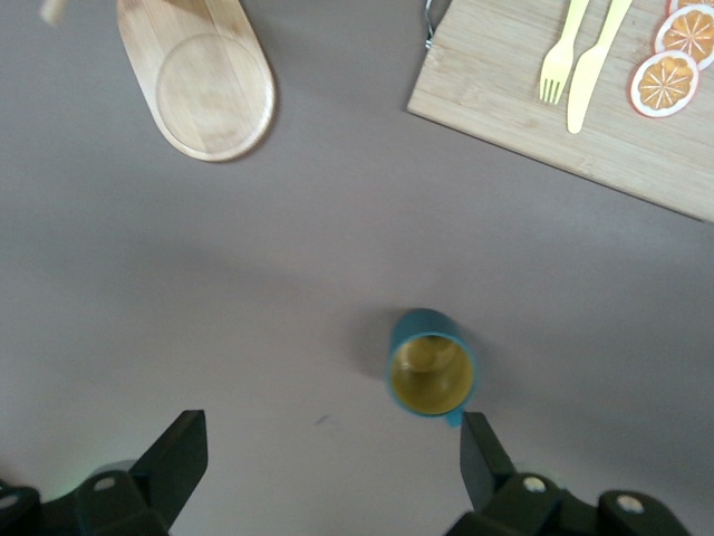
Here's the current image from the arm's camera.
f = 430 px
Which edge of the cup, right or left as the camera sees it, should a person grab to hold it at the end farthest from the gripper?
right
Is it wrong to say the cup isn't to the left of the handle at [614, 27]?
yes
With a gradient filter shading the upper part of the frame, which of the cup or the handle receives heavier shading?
the handle
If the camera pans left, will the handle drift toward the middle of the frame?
no
